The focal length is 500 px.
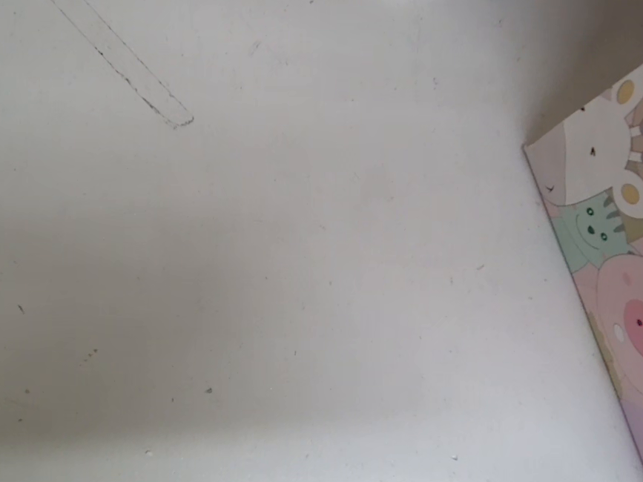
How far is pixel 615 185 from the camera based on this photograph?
243 millimetres

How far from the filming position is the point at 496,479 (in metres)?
0.242

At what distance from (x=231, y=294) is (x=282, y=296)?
2.4 centimetres

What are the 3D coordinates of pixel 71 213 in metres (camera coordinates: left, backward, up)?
(0.115, -0.224, 0.011)

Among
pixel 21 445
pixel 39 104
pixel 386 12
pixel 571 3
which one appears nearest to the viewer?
pixel 21 445

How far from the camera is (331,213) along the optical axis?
254mm

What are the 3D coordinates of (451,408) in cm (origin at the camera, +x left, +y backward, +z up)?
(-6.4, -24.5, -7.9)

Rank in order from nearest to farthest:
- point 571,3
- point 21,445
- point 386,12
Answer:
point 21,445 < point 386,12 < point 571,3

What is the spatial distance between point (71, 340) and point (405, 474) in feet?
0.546

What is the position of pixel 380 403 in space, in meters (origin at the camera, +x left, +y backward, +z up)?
(-0.028, -0.237, -0.075)

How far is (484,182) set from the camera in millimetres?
278

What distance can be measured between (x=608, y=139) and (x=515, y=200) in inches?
2.03

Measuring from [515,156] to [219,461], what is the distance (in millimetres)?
215

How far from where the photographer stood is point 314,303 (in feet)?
0.790

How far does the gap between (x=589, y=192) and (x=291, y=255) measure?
14.8cm

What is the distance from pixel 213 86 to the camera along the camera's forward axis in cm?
25.4

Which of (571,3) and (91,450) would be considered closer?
(91,450)

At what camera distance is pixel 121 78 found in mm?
244

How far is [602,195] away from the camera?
0.819ft

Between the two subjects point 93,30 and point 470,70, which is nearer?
point 93,30

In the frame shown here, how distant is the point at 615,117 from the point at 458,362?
124 mm

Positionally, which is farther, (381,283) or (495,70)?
(495,70)

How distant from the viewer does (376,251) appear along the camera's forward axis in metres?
0.255
